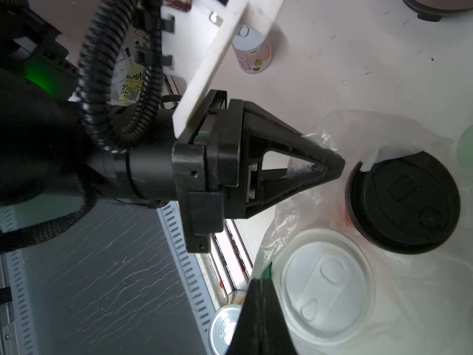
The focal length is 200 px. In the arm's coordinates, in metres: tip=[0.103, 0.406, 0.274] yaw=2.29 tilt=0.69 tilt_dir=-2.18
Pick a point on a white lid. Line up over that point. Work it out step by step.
White lid: at (322, 275)
Going straight down, the gripper lands at: (291, 239)
Error right in the image ≈ 0.036 m
Error up in the image ≈ -0.013 m
Image right, in the arm's axes = (cos(yaw), sin(yaw)) = (cos(2.29), sin(2.29)) = (-0.659, 0.752)
Image up, in the arm's axes = (-sin(yaw), cos(yaw)) = (-0.752, -0.659)
Move = error right · image right + error up · image up = 0.036 · (-0.659, 0.752) + (-0.013) · (-0.752, -0.659) = (-0.014, 0.036) m
Goal = tip + move = (0.103, 0.406) + (-0.014, 0.036) = (0.089, 0.442) m
Distance to move = √((-0.014)² + 0.036²) = 0.039 m
Lined up to begin with (within 0.02 m)? 0.039 ≥ 0.02, so no
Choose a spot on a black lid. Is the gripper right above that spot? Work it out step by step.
Black lid: at (403, 197)
Going straight down, the gripper lands at: (291, 239)
Error right in the image ≈ 0.102 m
Error up in the image ≈ 0.048 m
Image right, in the arm's axes = (cos(yaw), sin(yaw)) = (cos(2.29), sin(2.29)) = (-0.659, 0.752)
Image up, in the arm's axes = (-sin(yaw), cos(yaw)) = (-0.752, -0.659)
Move = error right · image right + error up · image up = 0.102 · (-0.659, 0.752) + 0.048 · (-0.752, -0.659) = (-0.103, 0.045) m
Goal = tip + move = (0.103, 0.406) + (-0.103, 0.045) = (0.000, 0.451) m
Distance to move = √((-0.103)² + 0.045²) = 0.112 m
Lined up (within 0.02 m)? 0.112 ≥ 0.02, so no
